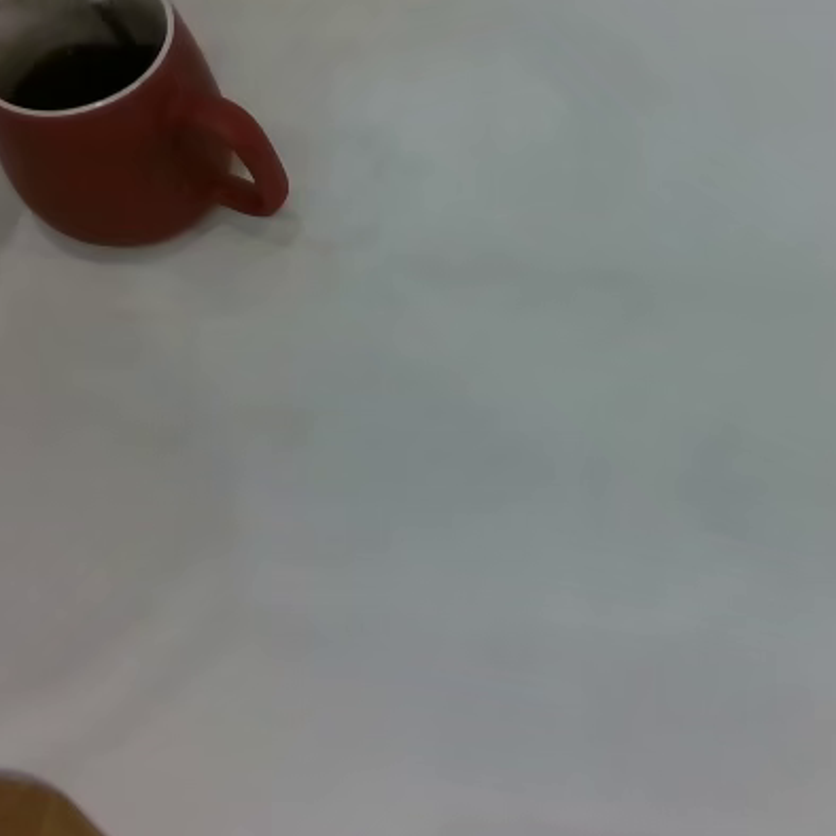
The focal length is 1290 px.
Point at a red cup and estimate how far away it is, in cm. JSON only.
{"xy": [122, 170], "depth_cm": 52.3}
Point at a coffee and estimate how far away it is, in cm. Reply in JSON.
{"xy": [79, 75], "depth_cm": 54.5}
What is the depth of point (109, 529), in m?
0.51
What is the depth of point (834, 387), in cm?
54.4
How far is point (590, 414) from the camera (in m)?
0.54
